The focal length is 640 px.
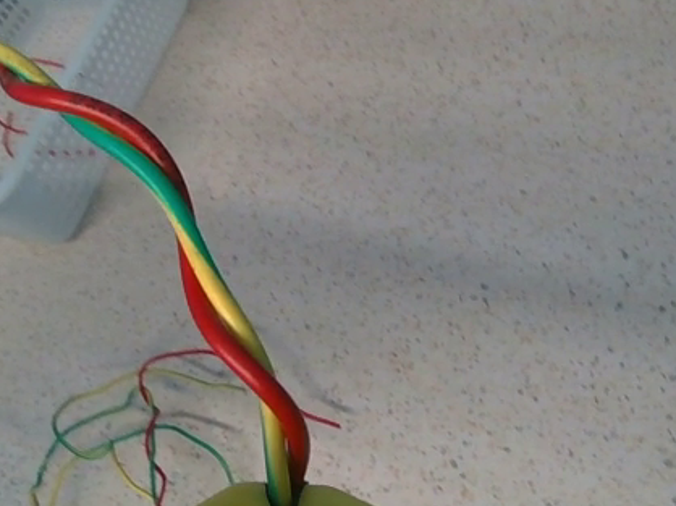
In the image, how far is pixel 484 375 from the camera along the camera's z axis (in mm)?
355

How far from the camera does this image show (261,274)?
1.408ft

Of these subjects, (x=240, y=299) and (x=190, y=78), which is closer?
(x=240, y=299)

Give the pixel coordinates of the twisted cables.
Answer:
(194, 269)

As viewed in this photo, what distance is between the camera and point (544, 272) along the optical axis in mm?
377

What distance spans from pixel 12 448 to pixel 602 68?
47.4 centimetres

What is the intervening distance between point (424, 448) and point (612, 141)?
0.223 meters

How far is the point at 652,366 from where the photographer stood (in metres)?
0.335

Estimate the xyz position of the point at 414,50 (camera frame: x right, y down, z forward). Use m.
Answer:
(0.057, -0.153, 0.495)

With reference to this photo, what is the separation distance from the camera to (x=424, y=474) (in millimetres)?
336

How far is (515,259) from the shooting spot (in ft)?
1.266

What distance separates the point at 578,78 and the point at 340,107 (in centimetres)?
16.4

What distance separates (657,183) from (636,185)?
1.1 centimetres

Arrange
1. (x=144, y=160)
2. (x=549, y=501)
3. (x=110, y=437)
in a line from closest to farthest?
(x=144, y=160) → (x=549, y=501) → (x=110, y=437)

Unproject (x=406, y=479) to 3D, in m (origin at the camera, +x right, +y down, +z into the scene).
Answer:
(0.036, 0.121, 0.337)

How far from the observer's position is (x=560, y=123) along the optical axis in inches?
16.78

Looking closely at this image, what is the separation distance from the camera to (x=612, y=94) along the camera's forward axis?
427 mm

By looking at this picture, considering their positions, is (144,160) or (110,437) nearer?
(144,160)
